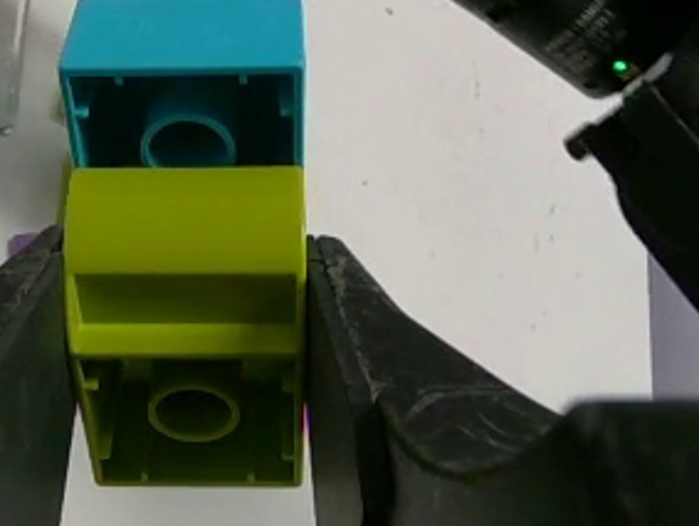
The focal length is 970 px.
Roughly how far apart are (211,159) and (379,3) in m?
0.587

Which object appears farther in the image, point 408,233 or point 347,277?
point 408,233

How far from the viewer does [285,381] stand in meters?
0.142

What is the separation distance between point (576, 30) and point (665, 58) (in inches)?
1.28

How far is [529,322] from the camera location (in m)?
0.780

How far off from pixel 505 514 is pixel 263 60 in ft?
0.286

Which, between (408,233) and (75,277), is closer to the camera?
(75,277)

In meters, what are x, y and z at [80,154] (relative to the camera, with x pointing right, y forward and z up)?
(-0.038, 0.134, 0.015)

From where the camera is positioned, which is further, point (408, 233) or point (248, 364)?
point (408, 233)

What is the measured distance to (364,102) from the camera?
667mm

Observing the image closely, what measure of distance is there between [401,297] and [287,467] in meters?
0.515

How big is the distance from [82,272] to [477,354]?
2.007ft

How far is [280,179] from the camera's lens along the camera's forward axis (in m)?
0.132

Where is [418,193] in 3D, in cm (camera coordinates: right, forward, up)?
(4.8, 69.9, 5.0)

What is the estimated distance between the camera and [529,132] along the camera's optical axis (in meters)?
0.827

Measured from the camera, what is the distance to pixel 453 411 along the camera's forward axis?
0.083m

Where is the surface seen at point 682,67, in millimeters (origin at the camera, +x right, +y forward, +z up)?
(105, 318, 63)

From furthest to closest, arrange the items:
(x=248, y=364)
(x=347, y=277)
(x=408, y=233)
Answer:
(x=408, y=233) > (x=248, y=364) > (x=347, y=277)

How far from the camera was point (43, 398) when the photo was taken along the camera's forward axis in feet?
0.362

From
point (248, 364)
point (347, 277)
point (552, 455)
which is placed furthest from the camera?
point (248, 364)

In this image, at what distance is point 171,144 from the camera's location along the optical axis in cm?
13.7

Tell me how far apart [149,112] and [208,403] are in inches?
1.76

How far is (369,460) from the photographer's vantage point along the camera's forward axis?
8.0cm
